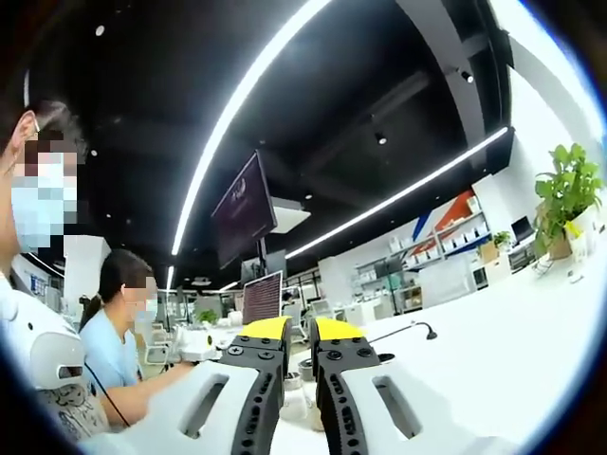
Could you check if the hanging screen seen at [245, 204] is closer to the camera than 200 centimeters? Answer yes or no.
Yes.
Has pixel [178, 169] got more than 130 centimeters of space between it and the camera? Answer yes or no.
Yes.
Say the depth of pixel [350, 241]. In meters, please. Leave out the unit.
6.169
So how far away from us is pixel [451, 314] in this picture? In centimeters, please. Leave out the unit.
60.8
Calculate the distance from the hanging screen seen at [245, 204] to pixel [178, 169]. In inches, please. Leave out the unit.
104.4
